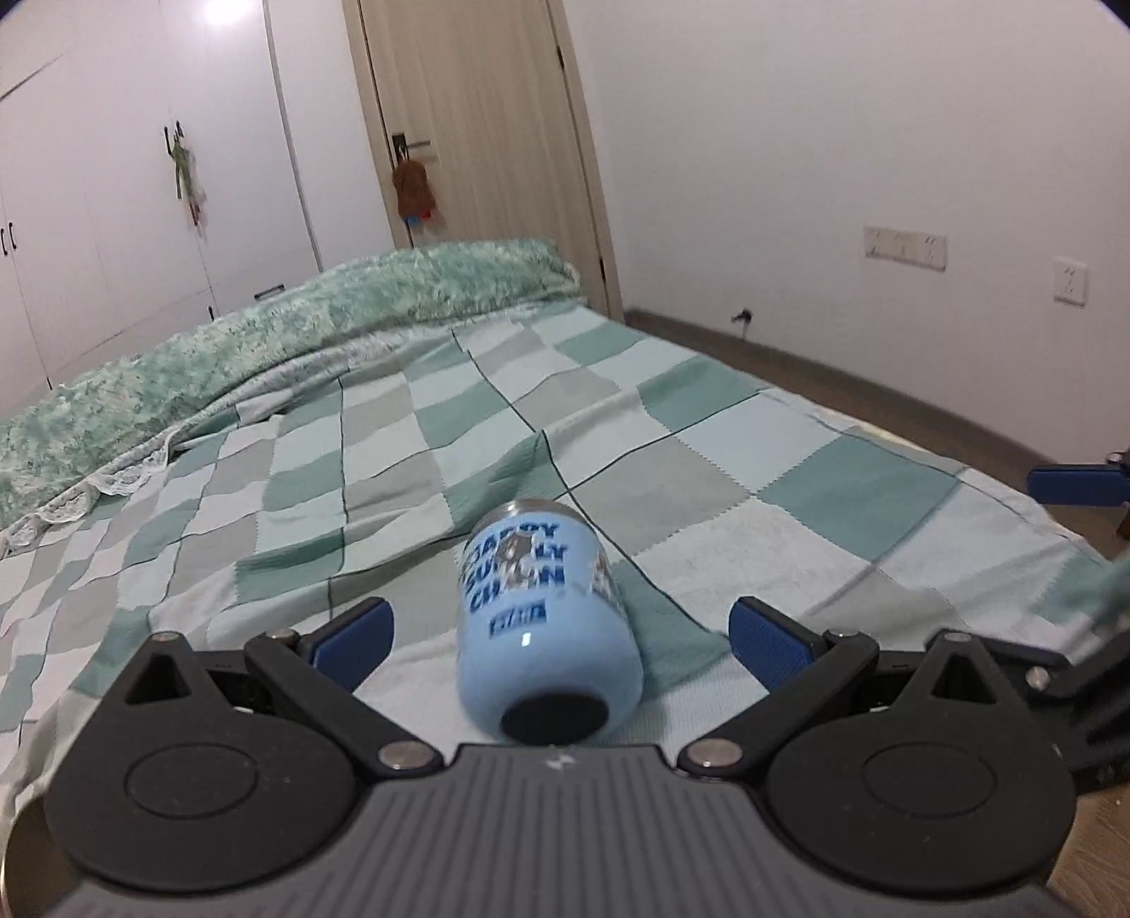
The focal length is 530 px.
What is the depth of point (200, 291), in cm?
153.5
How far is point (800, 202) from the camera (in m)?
1.275
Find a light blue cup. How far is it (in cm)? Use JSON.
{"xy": [546, 621], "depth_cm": 20.1}
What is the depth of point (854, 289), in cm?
124.5
